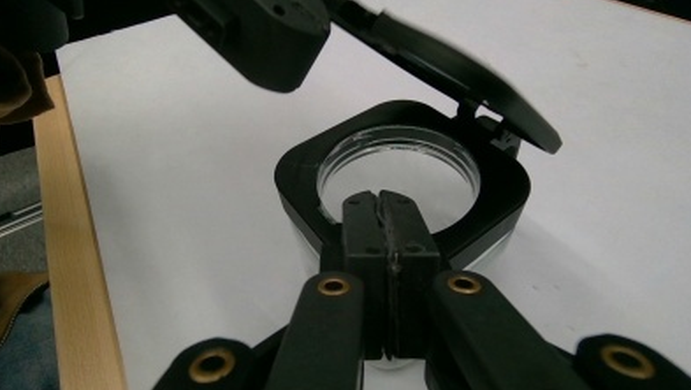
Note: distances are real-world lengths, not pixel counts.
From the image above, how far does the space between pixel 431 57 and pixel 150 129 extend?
26.2 cm

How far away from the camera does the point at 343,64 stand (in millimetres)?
345

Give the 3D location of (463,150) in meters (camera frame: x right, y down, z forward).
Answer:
(0.044, -0.017, 0.142)

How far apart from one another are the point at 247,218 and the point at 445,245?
0.498ft

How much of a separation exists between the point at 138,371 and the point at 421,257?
0.168m

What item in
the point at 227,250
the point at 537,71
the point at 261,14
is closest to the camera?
the point at 261,14

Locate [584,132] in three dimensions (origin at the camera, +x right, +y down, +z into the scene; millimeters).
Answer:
(162, -42, 259)

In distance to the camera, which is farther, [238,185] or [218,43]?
[238,185]

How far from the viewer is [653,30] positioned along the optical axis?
33.8cm

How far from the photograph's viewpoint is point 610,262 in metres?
0.193

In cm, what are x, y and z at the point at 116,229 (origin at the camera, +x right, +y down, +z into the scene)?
(-14.3, 2.1, 23.7)

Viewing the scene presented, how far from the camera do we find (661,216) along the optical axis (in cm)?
20.9

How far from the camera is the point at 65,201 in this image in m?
0.257

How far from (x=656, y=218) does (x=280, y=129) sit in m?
0.243

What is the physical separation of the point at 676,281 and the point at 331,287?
0.200m

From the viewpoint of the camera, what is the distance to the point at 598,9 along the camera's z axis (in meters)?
0.373

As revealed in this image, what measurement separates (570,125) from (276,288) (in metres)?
0.225

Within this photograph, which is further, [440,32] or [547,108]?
[440,32]

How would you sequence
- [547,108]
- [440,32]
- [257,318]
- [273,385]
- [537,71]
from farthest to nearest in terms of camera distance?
[440,32]
[537,71]
[547,108]
[257,318]
[273,385]

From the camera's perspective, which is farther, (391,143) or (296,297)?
(296,297)

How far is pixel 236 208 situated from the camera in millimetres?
241

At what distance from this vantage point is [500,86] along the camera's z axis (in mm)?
115

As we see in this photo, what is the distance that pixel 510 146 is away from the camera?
14.6cm
